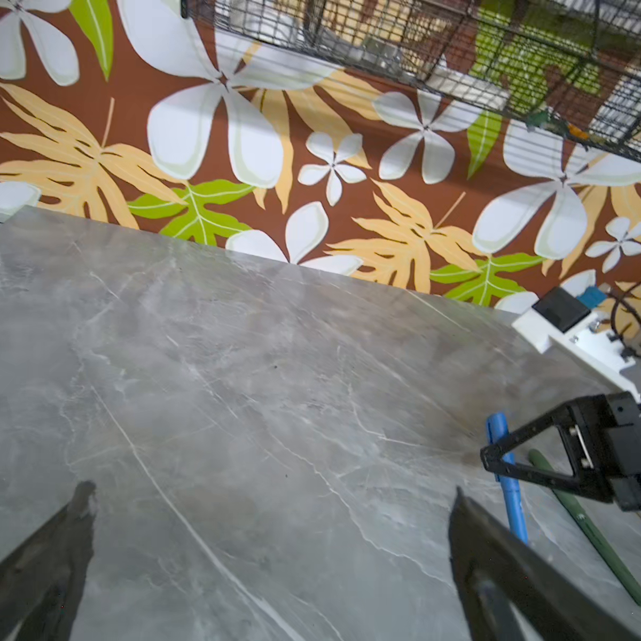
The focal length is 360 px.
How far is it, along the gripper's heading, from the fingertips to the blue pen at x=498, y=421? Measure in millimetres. The blue pen at x=498, y=421: 173 mm.
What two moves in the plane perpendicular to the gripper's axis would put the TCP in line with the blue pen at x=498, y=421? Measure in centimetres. The alignment correction needed for the blue pen at x=498, y=421 in the tool frame is 19.5 cm to the right and 12.5 cm down.
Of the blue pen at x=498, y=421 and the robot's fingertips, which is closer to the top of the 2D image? The blue pen at x=498, y=421 is nearer the top of the 2D image than the robot's fingertips.
